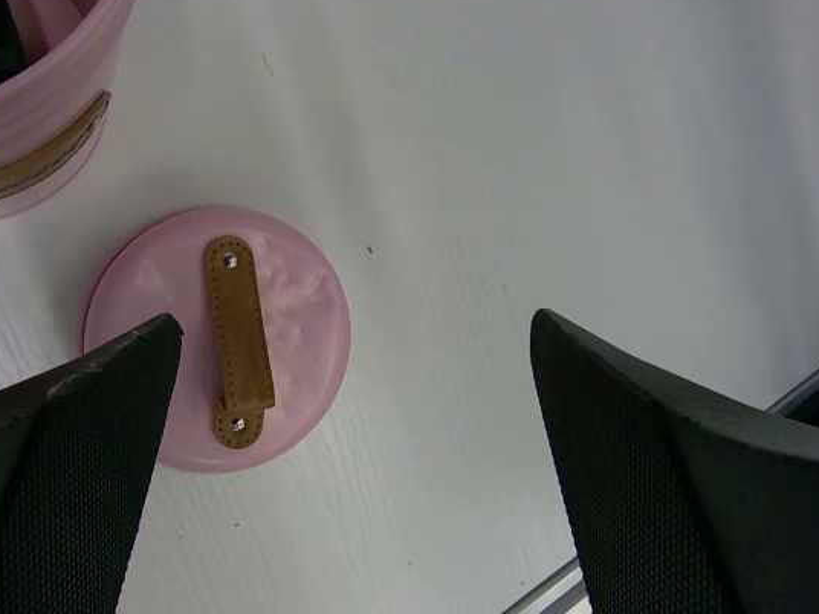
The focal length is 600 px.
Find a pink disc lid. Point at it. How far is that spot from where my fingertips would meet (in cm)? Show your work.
Where the fingertips would meet: at (348, 325), depth: about 14.9 cm
Pink disc lid: at (155, 277), depth: about 22.4 cm
Forward = object depth - fingertip depth = 22.4 - 14.9 = 7.5 cm
Right of the fingertips: about -7.3 cm
Down from the fingertips: about -0.8 cm
Straight-line distance = sqrt(forward^2 + right^2 + down^2) = sqrt(7.5^2 + (-7.3)^2 + (-0.8)^2) = 10.5 cm
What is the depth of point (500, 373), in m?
0.317
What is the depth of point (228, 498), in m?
0.254
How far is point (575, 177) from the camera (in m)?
0.343
